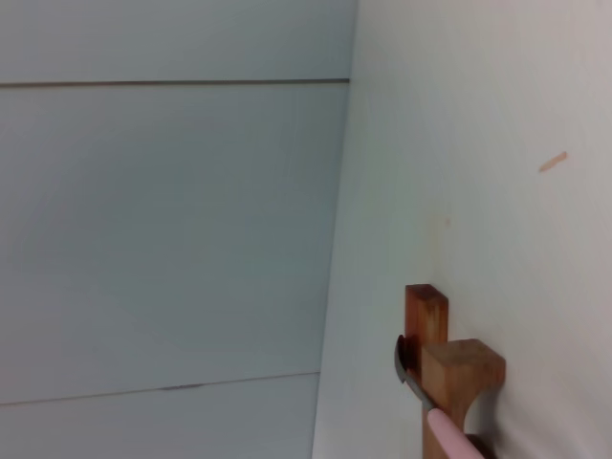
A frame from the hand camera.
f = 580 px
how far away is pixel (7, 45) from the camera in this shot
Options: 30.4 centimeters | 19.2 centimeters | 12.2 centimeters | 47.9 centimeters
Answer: 47.9 centimeters
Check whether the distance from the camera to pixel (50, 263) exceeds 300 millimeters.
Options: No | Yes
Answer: Yes
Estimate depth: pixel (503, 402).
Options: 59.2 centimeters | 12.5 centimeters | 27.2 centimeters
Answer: 27.2 centimeters
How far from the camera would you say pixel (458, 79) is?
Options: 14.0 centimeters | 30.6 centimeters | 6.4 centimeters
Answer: 30.6 centimeters
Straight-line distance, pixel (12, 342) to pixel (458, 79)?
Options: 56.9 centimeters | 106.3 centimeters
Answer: 56.9 centimeters
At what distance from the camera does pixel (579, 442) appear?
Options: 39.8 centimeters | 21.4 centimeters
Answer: 21.4 centimeters
